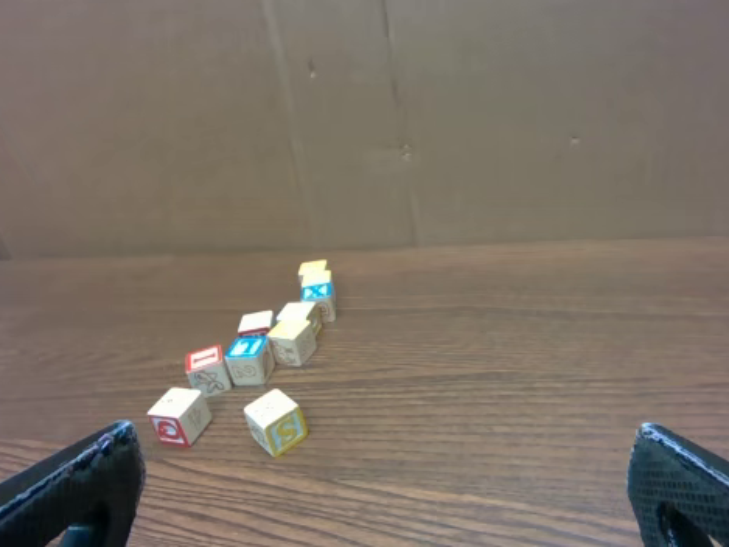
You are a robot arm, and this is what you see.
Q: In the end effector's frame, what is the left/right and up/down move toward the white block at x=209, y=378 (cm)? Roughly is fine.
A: left: 15 cm, down: 19 cm
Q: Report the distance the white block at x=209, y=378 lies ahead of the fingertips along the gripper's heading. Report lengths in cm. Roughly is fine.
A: roughly 27 cm
